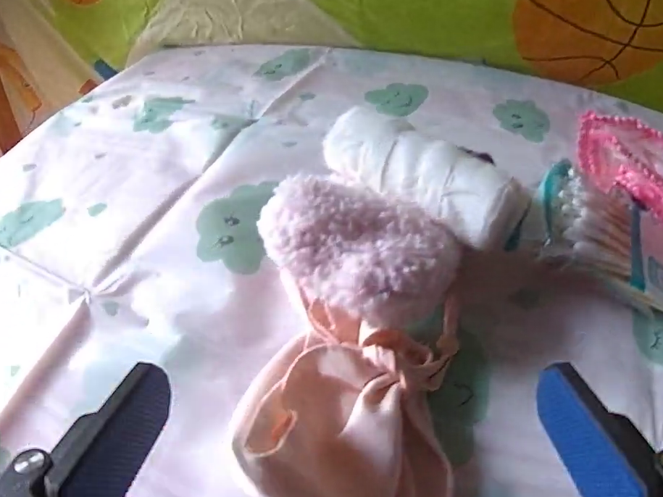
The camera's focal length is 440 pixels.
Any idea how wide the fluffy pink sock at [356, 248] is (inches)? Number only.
1.9
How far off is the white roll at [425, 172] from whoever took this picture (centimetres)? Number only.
16.3
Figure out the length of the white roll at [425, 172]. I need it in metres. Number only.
0.087
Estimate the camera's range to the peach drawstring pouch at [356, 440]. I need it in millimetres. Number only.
119
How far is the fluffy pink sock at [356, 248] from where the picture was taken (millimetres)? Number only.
144
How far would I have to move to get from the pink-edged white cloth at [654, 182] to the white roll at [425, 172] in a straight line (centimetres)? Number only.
10.9
